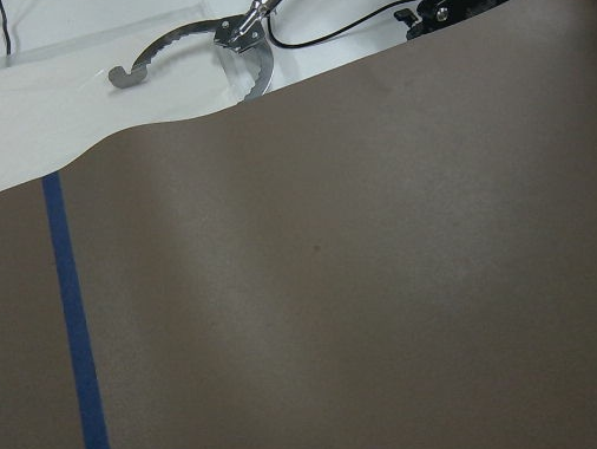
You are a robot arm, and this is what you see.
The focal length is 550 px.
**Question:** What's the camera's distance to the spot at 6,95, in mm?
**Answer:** 533 millimeters

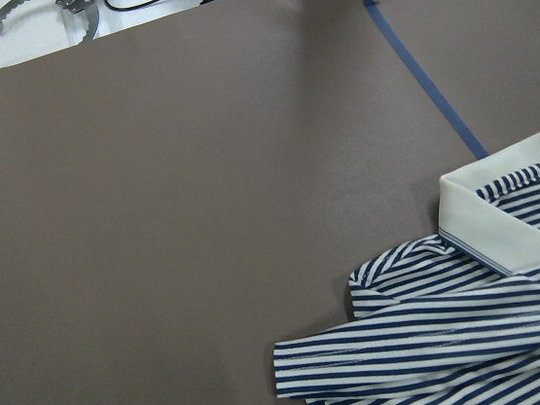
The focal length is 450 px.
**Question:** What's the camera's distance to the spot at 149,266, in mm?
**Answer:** 296 millimeters

